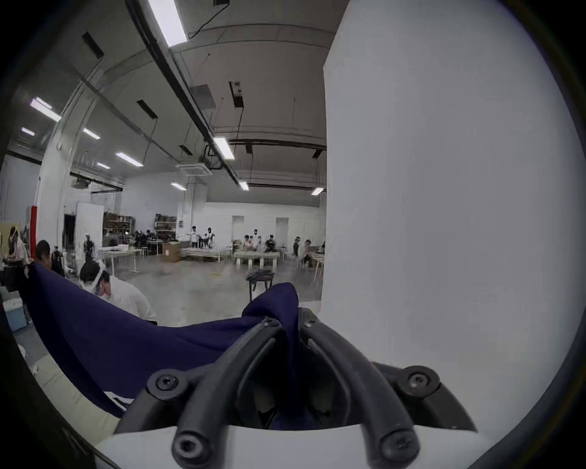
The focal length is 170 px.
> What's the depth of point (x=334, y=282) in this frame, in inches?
37.1 inches.
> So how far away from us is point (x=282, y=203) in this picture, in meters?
7.719 meters.
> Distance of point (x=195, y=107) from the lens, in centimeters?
246.7 centimeters.
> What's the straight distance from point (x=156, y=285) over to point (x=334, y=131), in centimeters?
473.5 centimeters.
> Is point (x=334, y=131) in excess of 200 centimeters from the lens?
Nope.
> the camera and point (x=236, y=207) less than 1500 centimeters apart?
Yep.
